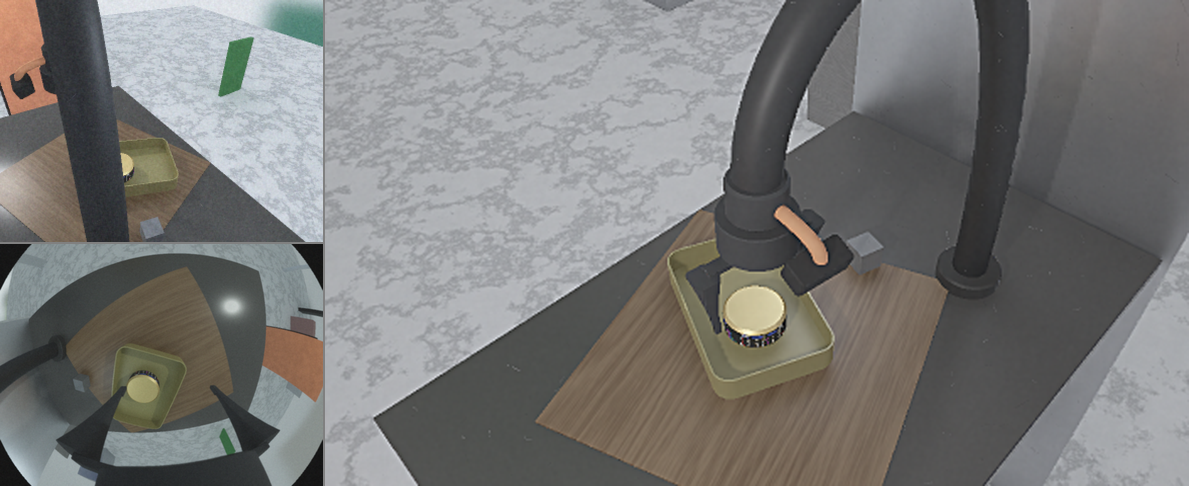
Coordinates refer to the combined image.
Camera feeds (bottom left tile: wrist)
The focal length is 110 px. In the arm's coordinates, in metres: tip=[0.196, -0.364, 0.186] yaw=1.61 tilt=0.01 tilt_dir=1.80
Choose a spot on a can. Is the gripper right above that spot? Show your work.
Can: at (143, 386)
Going straight down, the gripper lands at: (164, 353)
Error right in the picture ≈ -0.050 m
Error up in the picture ≈ -0.071 m
Picture right, in the arm's axes = (cos(yaw), sin(yaw)) = (cos(1.61), sin(1.61)) = (-0.039, 0.999)
Picture up, in the arm's axes = (-sin(yaw), cos(yaw)) = (-0.999, -0.039)
Move = error right · picture right + error up · picture up = -0.050 · (-0.039, 0.999) + (-0.071) · (-0.999, -0.039) = (0.073, -0.047) m
Target = tip + move = (0.196, -0.364) + (0.073, -0.047) = (0.269, -0.411) m
Length of the move = √(0.073² + (-0.047)²) = 0.087 m
Lined up (within 0.02 m)? 0.087 ≥ 0.02, so no
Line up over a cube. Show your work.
Cube: at (82, 382)
Going straight down, the gripper lands at: (164, 353)
Error right in the picture ≈ -0.233 m
Error up in the picture ≈ -0.069 m
Picture right, in the arm's axes = (cos(yaw), sin(yaw)) = (cos(1.61), sin(1.61)) = (-0.039, 0.999)
Picture up, in the arm's axes = (-sin(yaw), cos(yaw)) = (-0.999, -0.039)
Move = error right · picture right + error up · picture up = -0.233 · (-0.039, 0.999) + (-0.069) · (-0.999, -0.039) = (0.078, -0.230) m
Target = tip + move = (0.196, -0.364) + (0.078, -0.230) = (0.274, -0.594) m
Length of the move = √(0.078² + (-0.230)²) = 0.243 m
Lined up already (within 0.02 m)? 0.243 ≥ 0.02, so no
